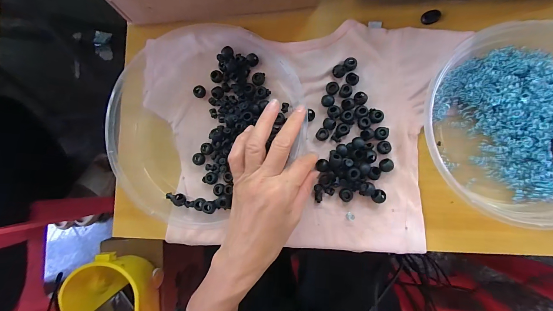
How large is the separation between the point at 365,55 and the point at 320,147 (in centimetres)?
12.5

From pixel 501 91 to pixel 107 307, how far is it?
2.517 feet

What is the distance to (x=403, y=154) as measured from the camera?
28.2 centimetres

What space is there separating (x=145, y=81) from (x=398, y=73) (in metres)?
0.330

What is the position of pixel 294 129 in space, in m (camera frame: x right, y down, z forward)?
(0.018, -0.025, 0.231)

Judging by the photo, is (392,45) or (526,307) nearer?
(392,45)

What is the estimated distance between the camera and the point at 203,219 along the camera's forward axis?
30.6cm

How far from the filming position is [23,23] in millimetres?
735

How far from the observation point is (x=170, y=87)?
328mm

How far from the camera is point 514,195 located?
0.266 metres

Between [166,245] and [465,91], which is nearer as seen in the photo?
[465,91]

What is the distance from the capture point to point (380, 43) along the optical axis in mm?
297

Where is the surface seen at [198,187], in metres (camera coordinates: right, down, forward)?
(-0.100, 0.042, 0.312)

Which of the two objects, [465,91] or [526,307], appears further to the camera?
[526,307]

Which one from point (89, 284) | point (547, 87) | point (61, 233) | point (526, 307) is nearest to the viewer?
point (547, 87)

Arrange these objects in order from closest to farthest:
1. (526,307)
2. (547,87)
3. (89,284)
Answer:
(547,87)
(89,284)
(526,307)

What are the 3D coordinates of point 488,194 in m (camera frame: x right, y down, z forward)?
(0.238, 0.043, 0.271)

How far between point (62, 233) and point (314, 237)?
3.609 ft

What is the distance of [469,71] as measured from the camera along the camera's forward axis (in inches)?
10.57

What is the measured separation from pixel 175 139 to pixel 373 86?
263 millimetres

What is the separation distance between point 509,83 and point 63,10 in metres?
1.273

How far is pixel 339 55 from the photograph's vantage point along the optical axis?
299 mm

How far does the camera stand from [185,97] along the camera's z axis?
0.324 meters
